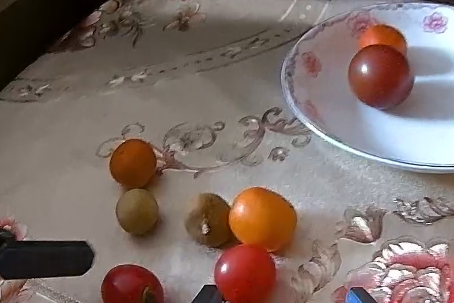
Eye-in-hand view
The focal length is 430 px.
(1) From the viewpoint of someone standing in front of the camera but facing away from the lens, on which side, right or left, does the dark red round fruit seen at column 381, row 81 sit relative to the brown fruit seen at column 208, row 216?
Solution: right
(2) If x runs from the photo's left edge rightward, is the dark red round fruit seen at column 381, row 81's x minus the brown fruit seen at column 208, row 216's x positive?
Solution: yes
